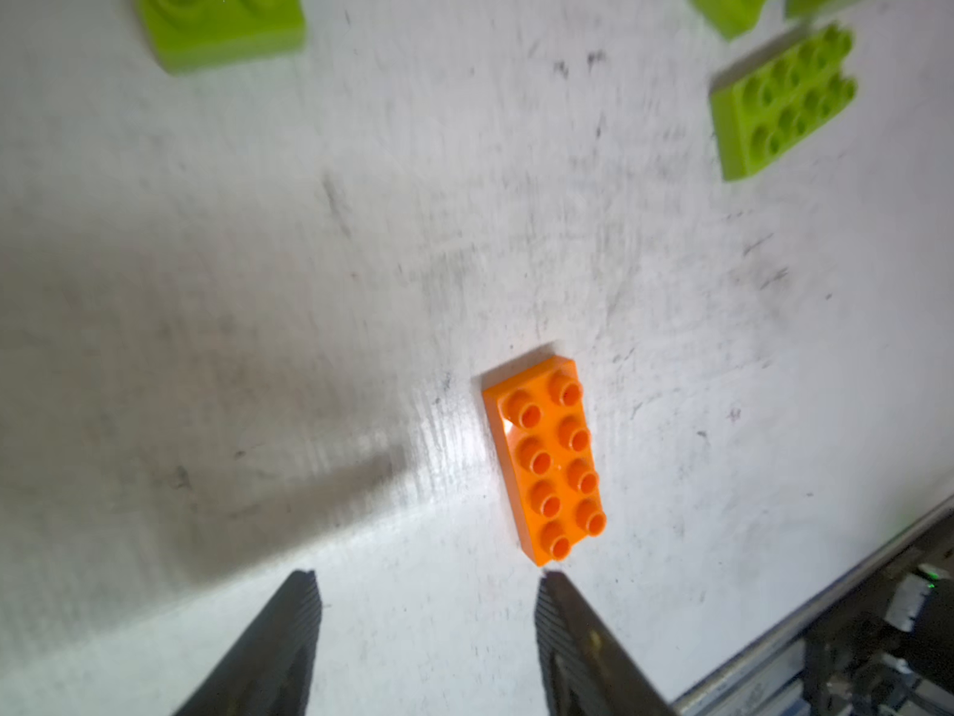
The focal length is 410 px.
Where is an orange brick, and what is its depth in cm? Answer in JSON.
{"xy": [541, 435], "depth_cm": 13.3}
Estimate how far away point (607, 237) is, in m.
0.142
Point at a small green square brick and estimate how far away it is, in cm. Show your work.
Location: (788, 97)
Edge pixels: (763, 64), (806, 137)
Size in the image = √((806 - 763)² + (137 - 64)²) = 85 px
Real size ≈ 3.1 cm
Depth = focal length · real size / size in the image = 410 · 3.1 / 85 = 15.0 cm
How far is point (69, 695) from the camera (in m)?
0.102
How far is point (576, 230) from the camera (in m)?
0.136
